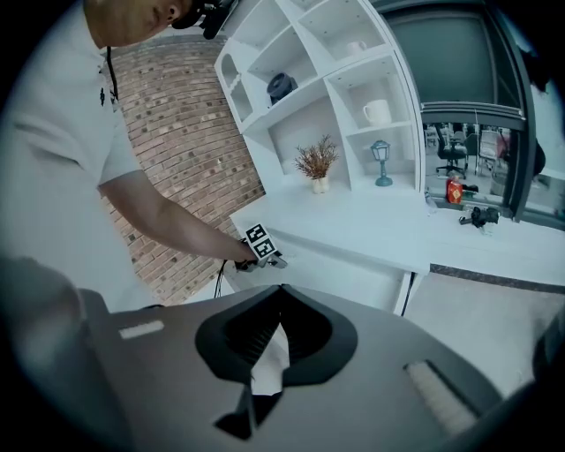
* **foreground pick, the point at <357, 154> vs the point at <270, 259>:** The point at <270, 259>
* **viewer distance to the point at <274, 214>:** 66 centimetres
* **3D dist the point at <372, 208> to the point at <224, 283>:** 120 centimetres
